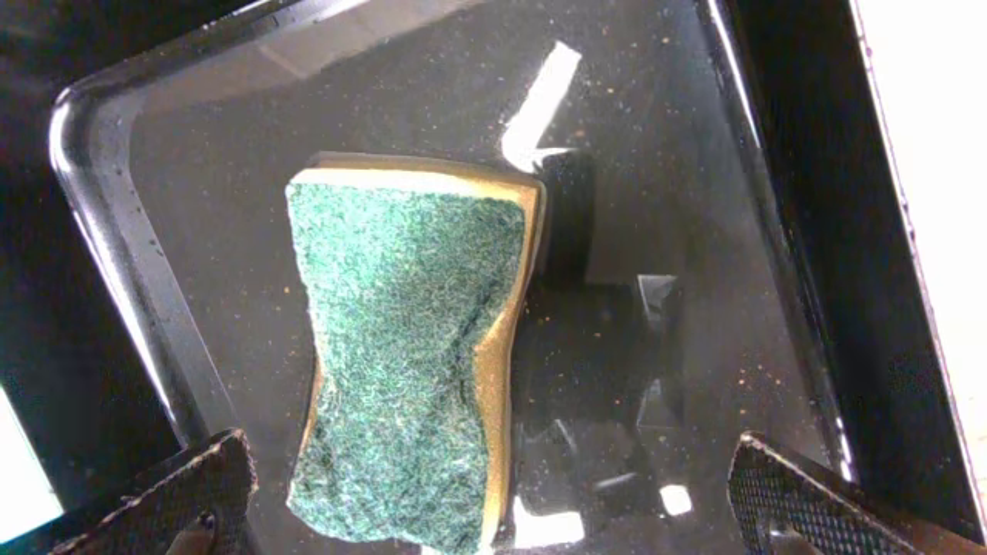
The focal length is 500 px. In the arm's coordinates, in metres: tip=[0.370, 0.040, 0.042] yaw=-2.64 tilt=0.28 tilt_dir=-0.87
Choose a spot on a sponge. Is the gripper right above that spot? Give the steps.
Sponge: at (410, 355)
Spot straight below the gripper: (495, 402)
Gap right in the picture ≈ -0.020 m
Gap up in the picture ≈ 0.012 m
Picture right, in the arm's axes = (cos(yaw), sin(yaw)) = (cos(-2.64), sin(-2.64)) = (-0.877, -0.481)
Picture up, in the arm's axes = (-sin(yaw), cos(yaw)) = (0.481, -0.877)
Move = gap right × picture right + gap up × picture up = -0.020 × (-0.877, -0.481) + 0.012 × (0.481, -0.877) = (0.023, -0.001) m
Target = tip + move = (0.370, 0.040) + (0.023, -0.001) = (0.393, 0.039) m
Distance to move = √(0.023² + (-0.001)²) = 0.023 m
Lined up (within 0.02 m)? 0.023 ≥ 0.02, so no
